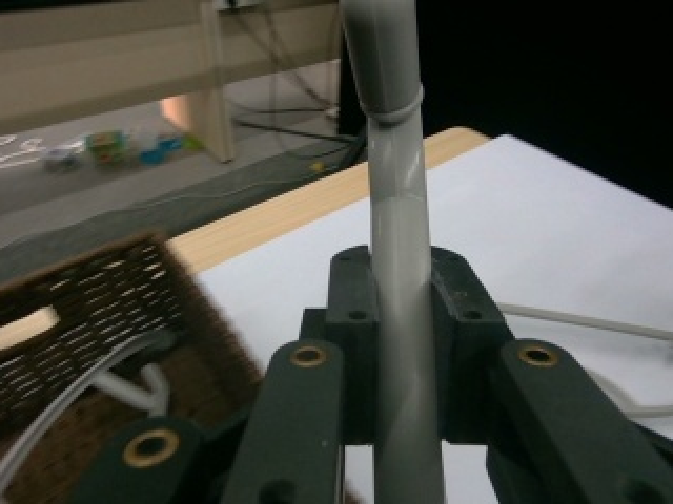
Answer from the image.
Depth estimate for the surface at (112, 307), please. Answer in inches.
14.6 in

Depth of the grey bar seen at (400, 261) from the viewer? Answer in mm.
98 mm

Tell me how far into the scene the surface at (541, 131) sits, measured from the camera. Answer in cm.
120.3 cm

